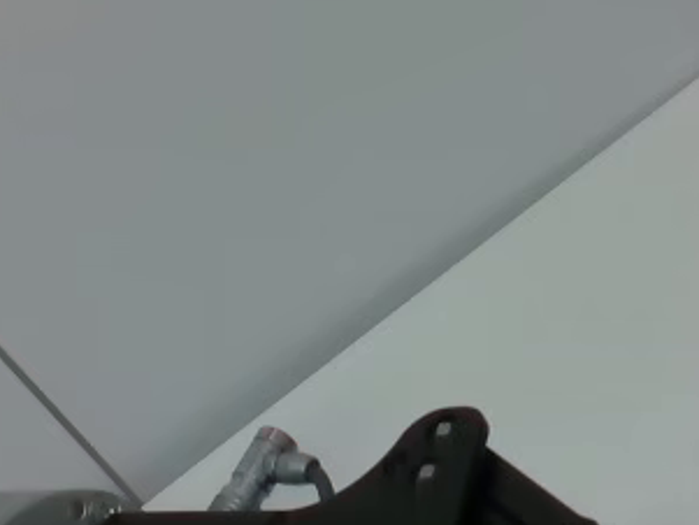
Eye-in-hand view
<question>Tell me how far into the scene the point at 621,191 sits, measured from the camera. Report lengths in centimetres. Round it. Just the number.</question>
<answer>70</answer>
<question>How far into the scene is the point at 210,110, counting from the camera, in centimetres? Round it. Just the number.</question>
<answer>67</answer>
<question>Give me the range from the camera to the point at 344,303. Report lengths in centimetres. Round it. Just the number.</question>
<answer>73</answer>
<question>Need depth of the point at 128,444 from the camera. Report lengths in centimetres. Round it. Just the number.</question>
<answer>71</answer>
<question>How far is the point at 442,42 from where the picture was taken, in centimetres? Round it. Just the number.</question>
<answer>70</answer>
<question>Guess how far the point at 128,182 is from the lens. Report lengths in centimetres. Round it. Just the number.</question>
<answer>66</answer>
